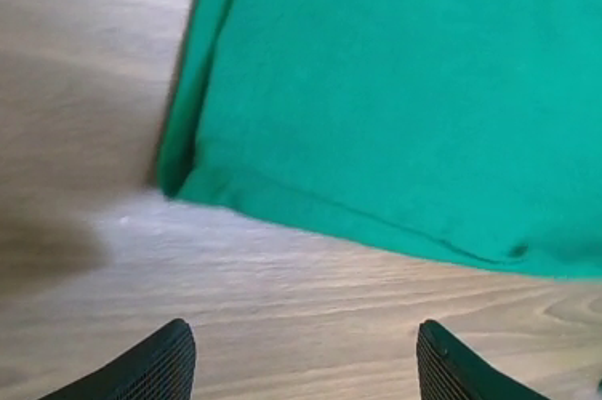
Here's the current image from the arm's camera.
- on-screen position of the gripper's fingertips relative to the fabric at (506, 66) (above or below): Below.
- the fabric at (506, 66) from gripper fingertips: 13.4 cm.
